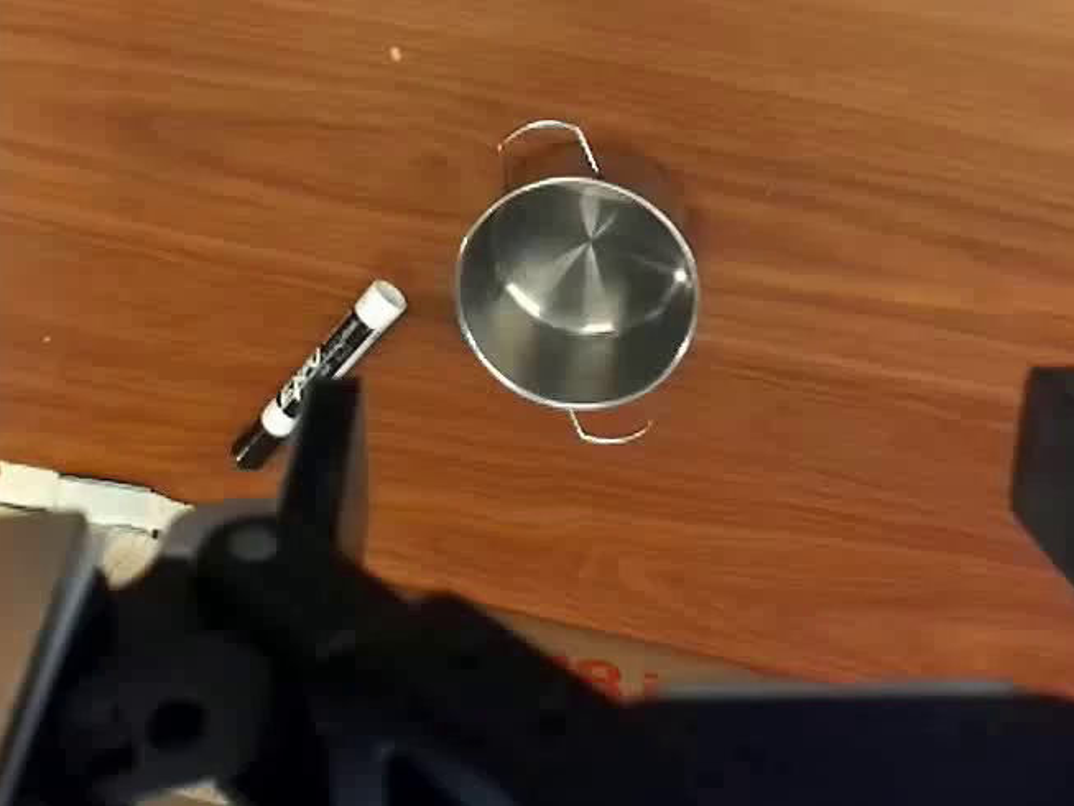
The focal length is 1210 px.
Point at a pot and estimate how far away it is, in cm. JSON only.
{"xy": [578, 291], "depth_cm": 51.9}
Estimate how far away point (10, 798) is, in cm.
8.4
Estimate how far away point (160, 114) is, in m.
0.535
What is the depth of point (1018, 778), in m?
0.088
